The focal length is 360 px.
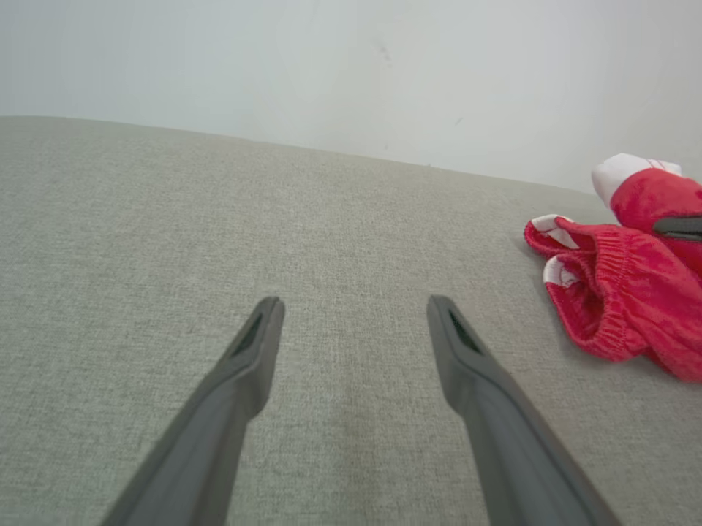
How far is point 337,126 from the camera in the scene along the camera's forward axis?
0.613m

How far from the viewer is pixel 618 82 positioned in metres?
0.597

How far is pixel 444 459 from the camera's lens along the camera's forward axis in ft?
0.474

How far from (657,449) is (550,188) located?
0.303 metres

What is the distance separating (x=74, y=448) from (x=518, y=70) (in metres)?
0.698

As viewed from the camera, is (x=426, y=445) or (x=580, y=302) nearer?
(x=426, y=445)

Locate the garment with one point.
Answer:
(647, 299)

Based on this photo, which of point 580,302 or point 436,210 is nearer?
point 580,302

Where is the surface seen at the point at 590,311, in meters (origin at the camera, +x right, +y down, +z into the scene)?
(0.135, 0.028, 0.203)

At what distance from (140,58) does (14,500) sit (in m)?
0.609

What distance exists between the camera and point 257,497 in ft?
0.409

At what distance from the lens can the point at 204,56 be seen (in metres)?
0.529

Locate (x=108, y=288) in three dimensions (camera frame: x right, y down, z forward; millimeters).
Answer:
(-121, 13, 176)

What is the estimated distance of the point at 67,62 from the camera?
1.710ft

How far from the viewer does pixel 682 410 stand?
18.3 cm

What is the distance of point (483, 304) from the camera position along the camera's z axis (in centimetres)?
21.4

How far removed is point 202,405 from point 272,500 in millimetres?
80

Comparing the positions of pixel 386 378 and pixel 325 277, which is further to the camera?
pixel 325 277
